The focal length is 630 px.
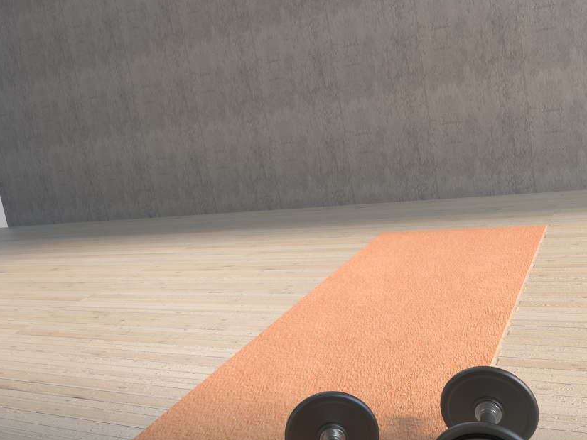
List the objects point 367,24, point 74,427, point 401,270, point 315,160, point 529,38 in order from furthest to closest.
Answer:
point 315,160 > point 367,24 > point 529,38 > point 401,270 > point 74,427

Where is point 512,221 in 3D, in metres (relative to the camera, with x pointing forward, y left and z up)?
(2.83, -0.97, 0.00)

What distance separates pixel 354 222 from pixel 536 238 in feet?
3.36

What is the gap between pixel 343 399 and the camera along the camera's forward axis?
3.80 feet

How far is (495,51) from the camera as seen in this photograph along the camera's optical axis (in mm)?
3209

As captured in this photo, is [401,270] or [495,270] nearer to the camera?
[495,270]

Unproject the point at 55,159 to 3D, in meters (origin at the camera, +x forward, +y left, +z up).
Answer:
(4.80, 1.84, 0.47)

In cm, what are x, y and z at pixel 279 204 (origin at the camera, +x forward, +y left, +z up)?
(400, 9, 10)

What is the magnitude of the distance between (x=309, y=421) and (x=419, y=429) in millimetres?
287

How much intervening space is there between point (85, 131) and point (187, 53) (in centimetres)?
110

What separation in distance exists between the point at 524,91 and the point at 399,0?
2.63 ft

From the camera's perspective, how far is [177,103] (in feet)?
13.6

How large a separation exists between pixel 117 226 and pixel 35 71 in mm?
1382

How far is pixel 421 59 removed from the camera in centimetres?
338

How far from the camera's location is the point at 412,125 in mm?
3493

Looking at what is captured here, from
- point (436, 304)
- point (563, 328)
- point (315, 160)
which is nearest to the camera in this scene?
point (563, 328)

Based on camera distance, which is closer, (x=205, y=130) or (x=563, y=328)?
(x=563, y=328)

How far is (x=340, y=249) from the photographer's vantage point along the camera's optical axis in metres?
2.83

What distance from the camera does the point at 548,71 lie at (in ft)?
10.3

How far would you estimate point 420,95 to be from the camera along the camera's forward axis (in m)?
3.43

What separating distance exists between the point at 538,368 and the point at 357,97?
2.35 metres

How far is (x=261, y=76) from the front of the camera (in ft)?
12.6
